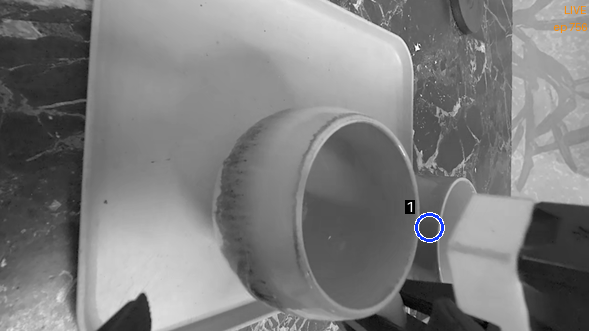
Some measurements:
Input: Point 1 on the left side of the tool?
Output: No
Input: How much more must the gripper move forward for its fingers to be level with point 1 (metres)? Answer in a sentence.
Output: The approach depth from the fingertips to point 1 is about 0.114 m.
